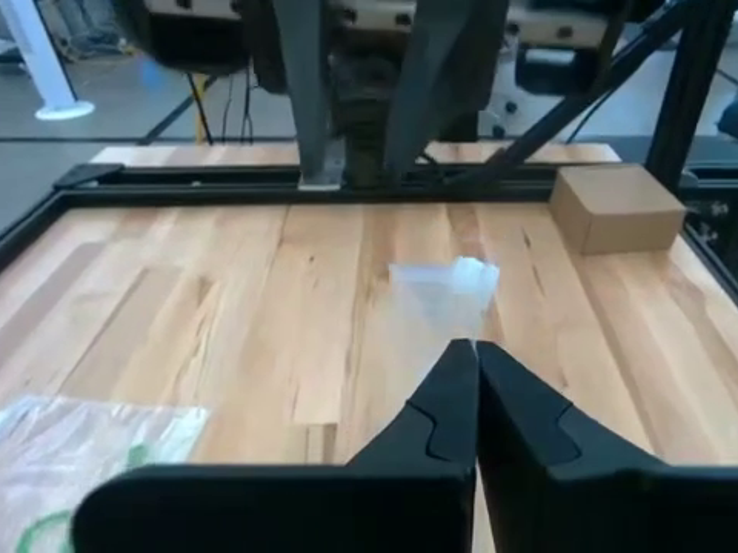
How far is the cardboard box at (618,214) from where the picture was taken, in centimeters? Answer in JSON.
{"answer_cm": 50.7}
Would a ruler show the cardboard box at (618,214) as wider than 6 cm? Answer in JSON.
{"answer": true}
